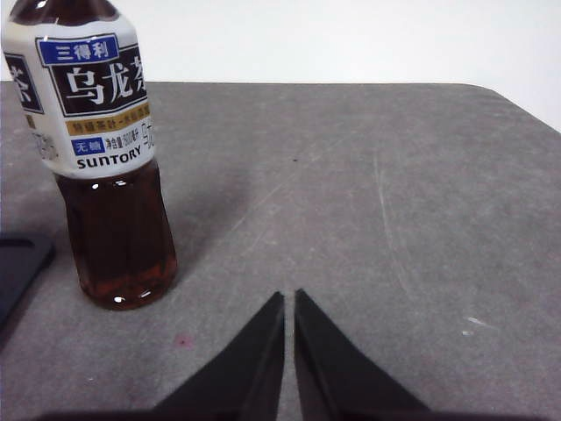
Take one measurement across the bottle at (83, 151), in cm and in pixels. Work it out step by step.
Real size ≈ 5.7 cm
Opposite edges: (46, 164), (151, 129)
Size in pixels = √((151 - 46)² + (164 - 129)²) = 111 px
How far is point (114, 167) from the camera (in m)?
0.208
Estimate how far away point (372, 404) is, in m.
0.067
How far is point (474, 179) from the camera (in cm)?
42.7
